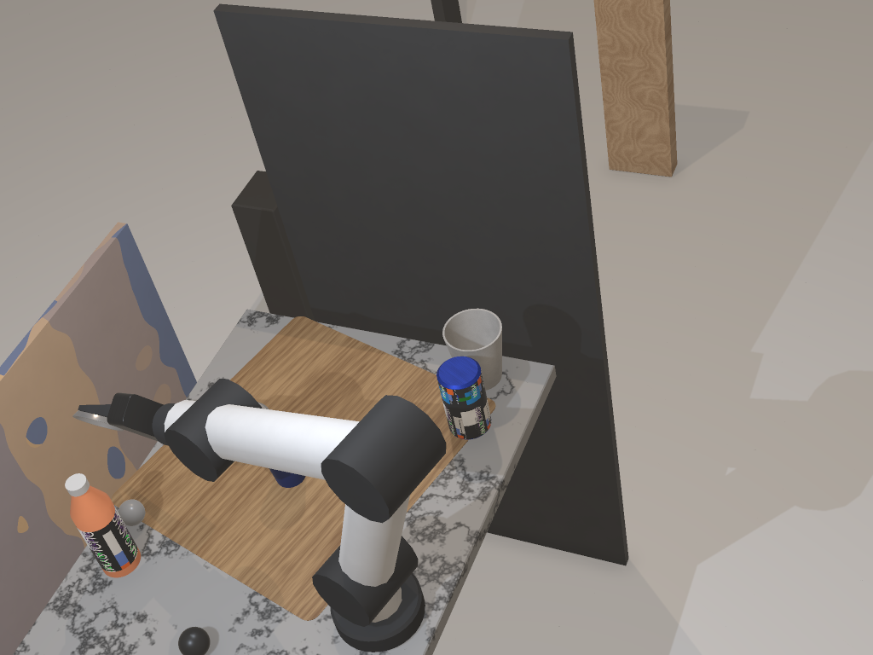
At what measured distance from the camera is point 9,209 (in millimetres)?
3979

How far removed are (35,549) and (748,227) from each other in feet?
6.647

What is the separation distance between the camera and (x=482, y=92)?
6.361 feet

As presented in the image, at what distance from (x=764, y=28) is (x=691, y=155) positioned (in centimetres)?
65.0

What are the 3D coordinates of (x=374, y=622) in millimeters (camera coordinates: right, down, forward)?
(-82, 391, 1716)

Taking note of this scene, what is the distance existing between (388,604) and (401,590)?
46 mm

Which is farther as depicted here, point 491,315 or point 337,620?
point 491,315

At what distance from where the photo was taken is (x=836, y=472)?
278.8 cm

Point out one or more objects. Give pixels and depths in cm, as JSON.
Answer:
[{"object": "cup", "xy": [476, 336], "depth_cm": 203.4}, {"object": "ball", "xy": [193, 641], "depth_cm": 173.7}]

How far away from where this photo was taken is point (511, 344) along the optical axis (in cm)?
233.6

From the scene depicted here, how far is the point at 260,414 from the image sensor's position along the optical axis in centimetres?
162.3

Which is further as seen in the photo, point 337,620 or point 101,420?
point 101,420

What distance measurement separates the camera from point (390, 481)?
1376 millimetres

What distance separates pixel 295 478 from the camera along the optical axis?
1937 mm

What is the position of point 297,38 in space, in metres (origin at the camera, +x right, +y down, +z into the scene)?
(-0.216, -0.448, 2.006)

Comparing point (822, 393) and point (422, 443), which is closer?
point (422, 443)

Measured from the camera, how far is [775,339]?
308.6cm

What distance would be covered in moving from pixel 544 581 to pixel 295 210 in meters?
0.975
